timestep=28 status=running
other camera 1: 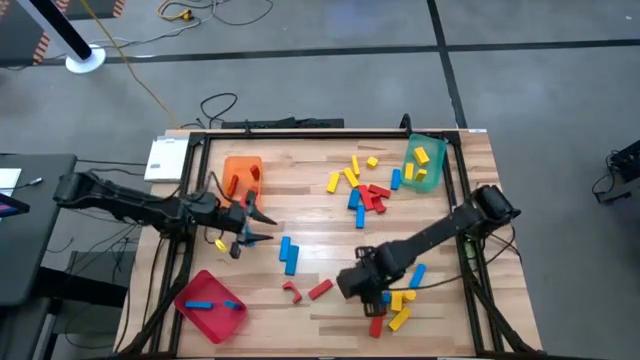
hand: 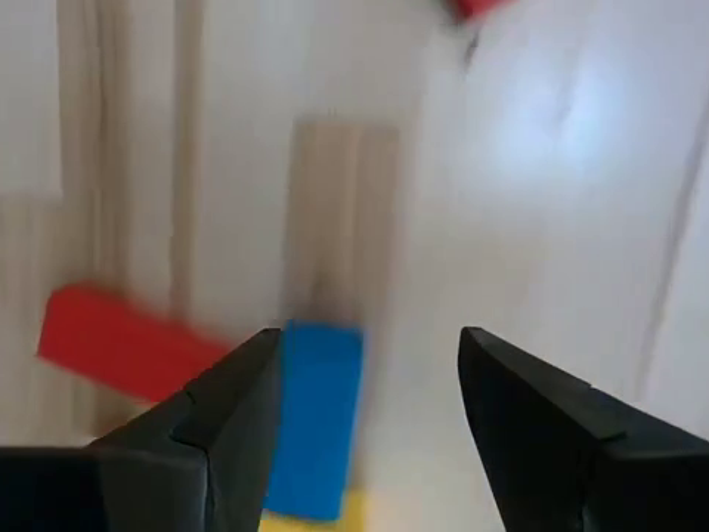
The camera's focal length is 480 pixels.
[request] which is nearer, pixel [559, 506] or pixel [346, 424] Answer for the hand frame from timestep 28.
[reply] Pixel [559, 506]
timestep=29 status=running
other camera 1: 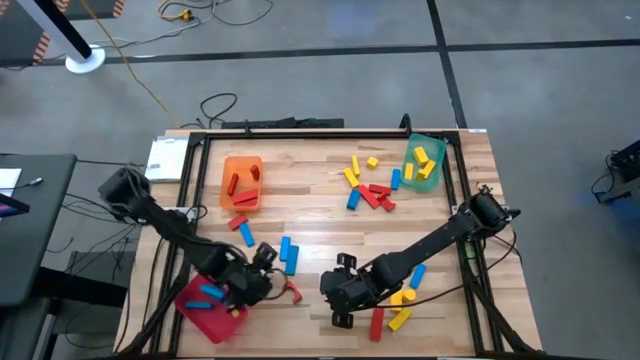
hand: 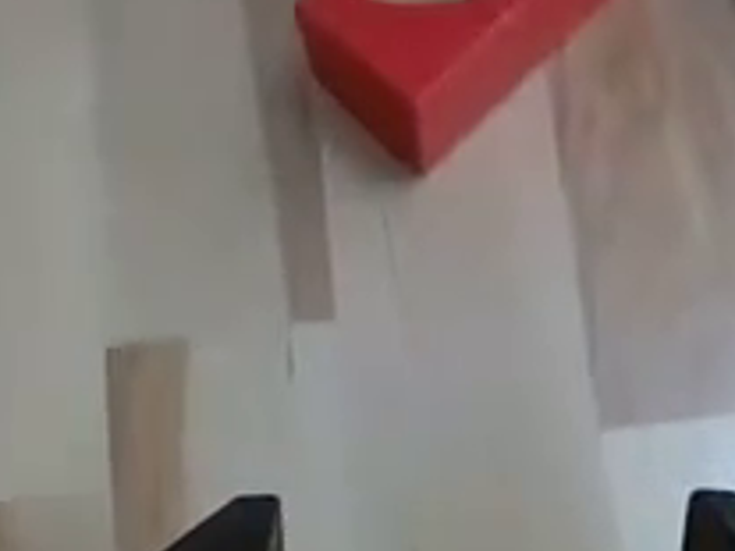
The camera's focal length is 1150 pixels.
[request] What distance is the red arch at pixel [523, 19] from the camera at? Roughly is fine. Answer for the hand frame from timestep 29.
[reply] Around 20 centimeters
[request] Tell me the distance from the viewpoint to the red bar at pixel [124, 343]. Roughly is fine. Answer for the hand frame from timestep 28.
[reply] Around 17 centimeters
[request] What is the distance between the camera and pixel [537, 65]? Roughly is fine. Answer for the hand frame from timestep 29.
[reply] Around 22 centimeters
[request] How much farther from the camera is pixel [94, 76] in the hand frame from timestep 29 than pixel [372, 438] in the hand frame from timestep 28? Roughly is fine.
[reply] 4 centimeters
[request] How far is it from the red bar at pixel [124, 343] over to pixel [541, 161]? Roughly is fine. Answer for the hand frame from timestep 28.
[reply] Around 16 centimeters
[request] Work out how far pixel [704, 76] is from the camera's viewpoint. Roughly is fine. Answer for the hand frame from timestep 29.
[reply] Around 22 centimeters
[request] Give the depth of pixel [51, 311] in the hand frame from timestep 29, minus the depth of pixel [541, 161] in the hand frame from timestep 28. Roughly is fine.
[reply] 6 centimeters
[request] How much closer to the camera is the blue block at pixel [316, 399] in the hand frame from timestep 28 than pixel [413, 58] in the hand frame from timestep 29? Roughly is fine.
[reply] 4 centimeters
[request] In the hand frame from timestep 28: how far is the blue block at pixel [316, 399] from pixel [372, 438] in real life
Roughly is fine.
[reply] Around 5 centimeters
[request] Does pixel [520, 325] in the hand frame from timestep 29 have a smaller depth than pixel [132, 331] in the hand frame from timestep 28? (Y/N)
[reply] N
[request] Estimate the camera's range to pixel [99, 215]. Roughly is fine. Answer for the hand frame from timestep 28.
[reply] Around 17 centimeters
